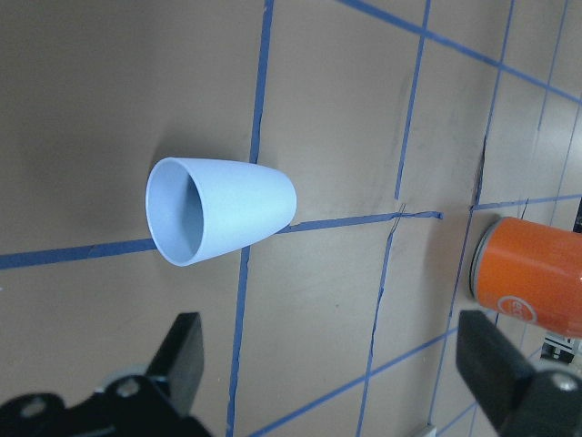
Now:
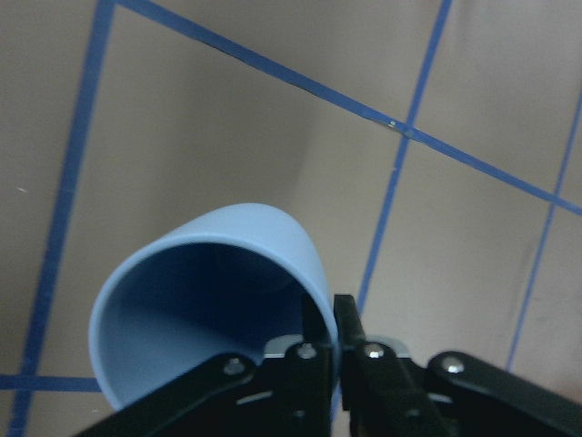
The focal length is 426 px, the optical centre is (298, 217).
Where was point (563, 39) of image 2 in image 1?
out of view
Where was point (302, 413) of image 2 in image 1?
on the gripper
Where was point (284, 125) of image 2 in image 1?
out of view
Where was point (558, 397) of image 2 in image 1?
on the gripper
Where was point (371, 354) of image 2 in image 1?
on the gripper
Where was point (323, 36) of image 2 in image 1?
out of view
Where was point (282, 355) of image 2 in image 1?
on the gripper
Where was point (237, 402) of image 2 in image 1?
on the gripper
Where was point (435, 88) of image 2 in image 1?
out of view
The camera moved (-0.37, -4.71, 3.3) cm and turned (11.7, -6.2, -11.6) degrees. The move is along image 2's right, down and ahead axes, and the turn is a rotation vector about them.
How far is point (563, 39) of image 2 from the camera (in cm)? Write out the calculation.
Same point in image 1: out of view, so can't triangulate
Depth: about 46.5 cm
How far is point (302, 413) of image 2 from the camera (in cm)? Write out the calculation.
Same point in image 1: it moves with the camera, so can't triangulate
Depth: about 8.1 cm
